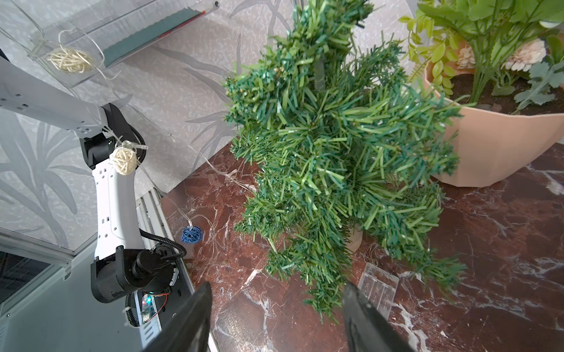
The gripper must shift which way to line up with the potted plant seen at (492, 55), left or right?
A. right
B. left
A
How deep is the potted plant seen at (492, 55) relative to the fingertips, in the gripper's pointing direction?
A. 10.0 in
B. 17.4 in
A
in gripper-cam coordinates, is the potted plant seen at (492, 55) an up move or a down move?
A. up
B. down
A
